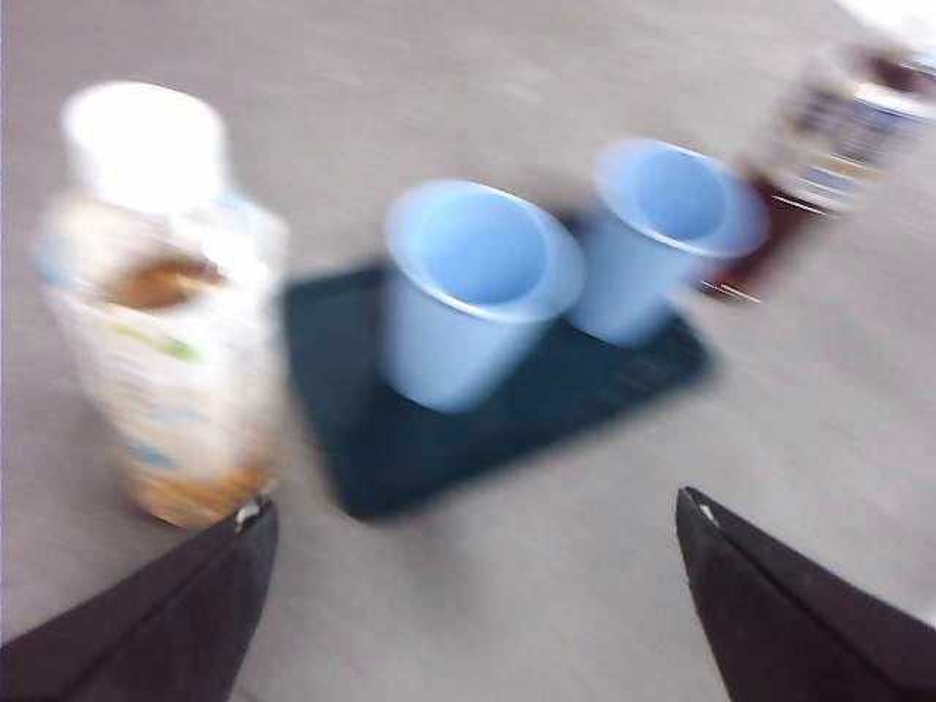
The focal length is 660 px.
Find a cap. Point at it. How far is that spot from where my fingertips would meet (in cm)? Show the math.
Where the fingertips would meet: at (484, 511), depth ≈ 12.3 cm
Cap: at (148, 149), depth ≈ 16.9 cm
Ahead = object depth − fingertip depth = 16.9 − 12.3 = 4.6 cm
Right of the fingertips ≈ -8.5 cm
Down from the fingertips ≈ -8.1 cm
Straight-line distance = √(ahead² + right² + down²) = √(4.6² + (-8.5)² + (-8.1)²) = 12.6 cm
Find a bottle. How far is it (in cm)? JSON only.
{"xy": [161, 262], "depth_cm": 18.6}
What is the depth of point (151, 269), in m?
0.184
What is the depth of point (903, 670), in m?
0.068
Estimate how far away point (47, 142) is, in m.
0.428
